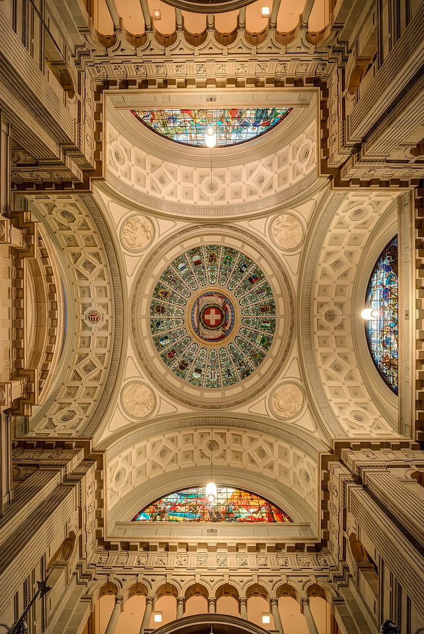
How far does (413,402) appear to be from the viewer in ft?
40.7

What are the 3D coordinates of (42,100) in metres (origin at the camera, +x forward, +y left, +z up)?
(9.27, 4.31, 5.50)

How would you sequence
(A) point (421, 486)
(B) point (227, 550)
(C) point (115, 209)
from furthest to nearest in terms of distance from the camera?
(C) point (115, 209), (B) point (227, 550), (A) point (421, 486)

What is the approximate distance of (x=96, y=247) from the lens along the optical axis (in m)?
17.0

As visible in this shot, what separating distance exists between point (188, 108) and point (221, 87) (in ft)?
6.39

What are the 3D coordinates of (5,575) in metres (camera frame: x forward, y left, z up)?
(8.80, 4.97, -6.24)

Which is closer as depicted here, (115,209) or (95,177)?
(95,177)

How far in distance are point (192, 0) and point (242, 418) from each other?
16507 mm

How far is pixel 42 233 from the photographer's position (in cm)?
1393

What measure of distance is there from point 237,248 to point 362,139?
8.54 m

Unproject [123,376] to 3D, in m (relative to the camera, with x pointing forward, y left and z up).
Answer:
(17.91, 4.35, -2.94)

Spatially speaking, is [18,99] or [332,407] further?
[332,407]

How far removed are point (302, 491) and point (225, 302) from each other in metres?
9.84

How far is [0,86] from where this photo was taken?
820cm

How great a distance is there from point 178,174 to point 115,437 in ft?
42.3

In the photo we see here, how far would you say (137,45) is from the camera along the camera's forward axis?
11305 mm

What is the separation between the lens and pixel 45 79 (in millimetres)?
9484

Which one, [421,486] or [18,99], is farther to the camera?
[421,486]

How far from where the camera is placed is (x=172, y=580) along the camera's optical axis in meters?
13.2

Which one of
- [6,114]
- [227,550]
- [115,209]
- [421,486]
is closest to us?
[6,114]

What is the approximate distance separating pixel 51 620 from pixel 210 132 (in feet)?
57.3

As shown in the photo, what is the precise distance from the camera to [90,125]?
12445mm

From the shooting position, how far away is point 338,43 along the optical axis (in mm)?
10992
